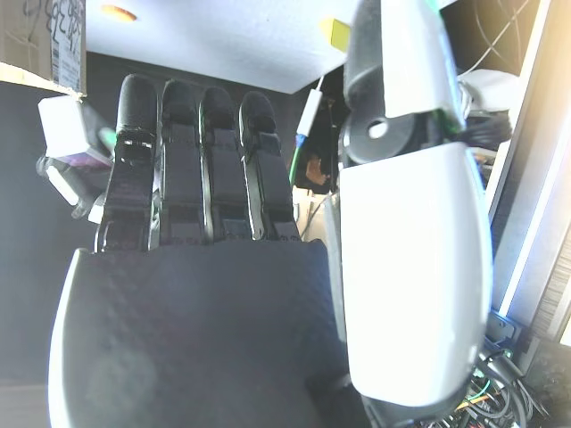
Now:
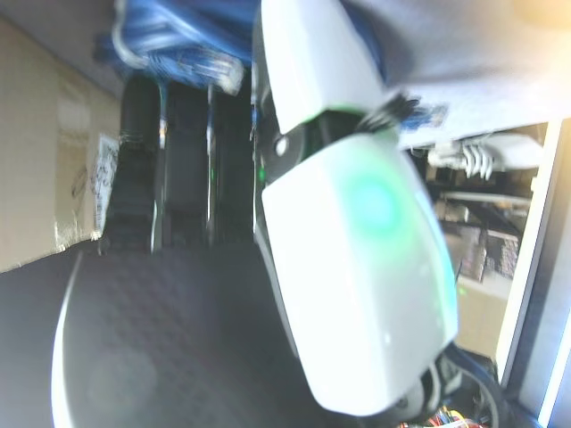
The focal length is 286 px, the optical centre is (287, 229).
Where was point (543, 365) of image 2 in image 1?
[506, 261]
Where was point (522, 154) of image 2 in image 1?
[499, 95]
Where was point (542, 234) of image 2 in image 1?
[518, 137]
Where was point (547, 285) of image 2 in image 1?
[517, 186]
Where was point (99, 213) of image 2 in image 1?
[56, 59]
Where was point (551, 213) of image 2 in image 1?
[528, 115]
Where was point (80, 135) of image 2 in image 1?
out of view
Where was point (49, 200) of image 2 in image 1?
out of view
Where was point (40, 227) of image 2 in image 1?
out of view
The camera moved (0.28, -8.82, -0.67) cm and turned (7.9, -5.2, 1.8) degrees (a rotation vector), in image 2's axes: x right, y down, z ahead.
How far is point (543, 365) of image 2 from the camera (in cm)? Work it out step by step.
Match in image 1: (506, 261)
Lens distortion: too large to triangulate
Estimated depth ≈ 32.9 cm
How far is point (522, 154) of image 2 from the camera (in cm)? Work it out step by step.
Match in image 1: (499, 95)
Lens distortion: too large to triangulate
Estimated depth ≈ 82.4 cm
